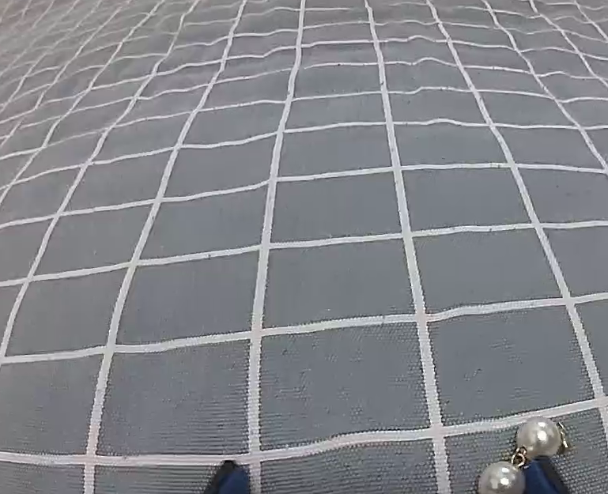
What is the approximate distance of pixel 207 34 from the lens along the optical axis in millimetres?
342

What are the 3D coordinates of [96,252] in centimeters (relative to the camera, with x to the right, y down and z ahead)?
(-8.2, -0.1, 18.2)

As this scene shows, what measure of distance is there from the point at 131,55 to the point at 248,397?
0.308m

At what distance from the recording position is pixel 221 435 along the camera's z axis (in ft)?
0.400

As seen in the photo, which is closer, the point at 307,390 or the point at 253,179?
the point at 307,390

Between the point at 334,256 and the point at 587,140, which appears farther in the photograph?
the point at 587,140

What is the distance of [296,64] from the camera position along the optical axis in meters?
0.283

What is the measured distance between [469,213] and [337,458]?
10.4 cm

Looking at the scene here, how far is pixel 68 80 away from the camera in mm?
333

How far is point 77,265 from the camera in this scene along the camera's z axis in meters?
0.178

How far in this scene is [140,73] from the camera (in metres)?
0.310

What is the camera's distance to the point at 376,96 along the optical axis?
245 mm

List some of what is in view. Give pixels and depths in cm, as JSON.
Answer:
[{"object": "grey checked bedspread", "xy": [310, 225], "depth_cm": 17.7}]

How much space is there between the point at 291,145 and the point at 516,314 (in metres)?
0.125

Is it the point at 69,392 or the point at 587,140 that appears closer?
the point at 69,392

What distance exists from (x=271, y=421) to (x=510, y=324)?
0.077 meters

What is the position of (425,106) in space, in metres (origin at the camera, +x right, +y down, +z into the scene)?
(0.058, -0.073, 0.235)

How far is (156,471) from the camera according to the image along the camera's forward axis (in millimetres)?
116
